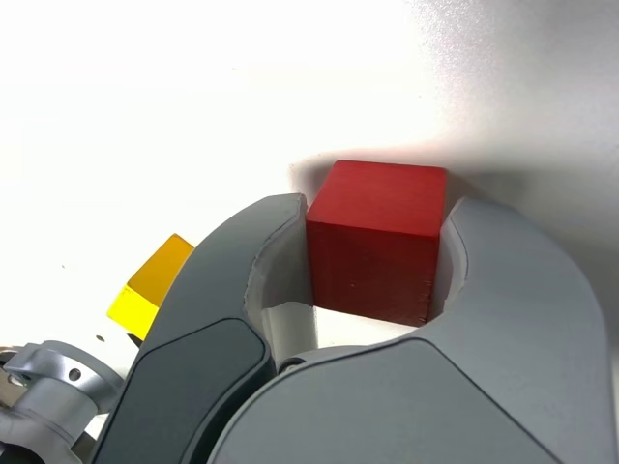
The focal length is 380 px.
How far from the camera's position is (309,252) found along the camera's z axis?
11.6 centimetres

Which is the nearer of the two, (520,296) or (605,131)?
(520,296)

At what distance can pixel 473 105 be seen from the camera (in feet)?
0.385

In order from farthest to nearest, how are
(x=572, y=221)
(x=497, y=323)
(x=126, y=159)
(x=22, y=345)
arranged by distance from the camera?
(x=22, y=345) → (x=126, y=159) → (x=572, y=221) → (x=497, y=323)

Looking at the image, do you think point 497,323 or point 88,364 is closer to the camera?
point 497,323

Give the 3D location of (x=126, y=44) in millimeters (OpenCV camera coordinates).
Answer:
(-69, -72, 143)

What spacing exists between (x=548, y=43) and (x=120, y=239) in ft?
0.724

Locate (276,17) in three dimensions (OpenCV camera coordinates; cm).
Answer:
(-1.0, -6.9, 12.0)

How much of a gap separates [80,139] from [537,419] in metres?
0.206

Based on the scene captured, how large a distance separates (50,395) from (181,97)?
1.091ft

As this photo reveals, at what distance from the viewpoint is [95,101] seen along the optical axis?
0.165m

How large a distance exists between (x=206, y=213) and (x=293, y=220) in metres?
0.094

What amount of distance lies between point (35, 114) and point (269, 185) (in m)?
0.123

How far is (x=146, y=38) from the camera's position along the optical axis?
0.139 meters

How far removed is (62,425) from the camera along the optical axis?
33.4 cm

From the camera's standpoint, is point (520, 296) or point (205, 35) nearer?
point (520, 296)

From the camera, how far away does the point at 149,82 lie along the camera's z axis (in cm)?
15.0

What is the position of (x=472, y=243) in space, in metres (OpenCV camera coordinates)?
(0.036, 0.002, 0.083)

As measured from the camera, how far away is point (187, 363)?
0.222 feet

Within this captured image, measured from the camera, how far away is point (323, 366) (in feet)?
0.198

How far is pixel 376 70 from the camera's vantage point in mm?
120

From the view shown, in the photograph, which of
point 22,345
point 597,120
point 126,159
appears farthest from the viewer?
point 22,345

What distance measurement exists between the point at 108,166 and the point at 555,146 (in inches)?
7.51
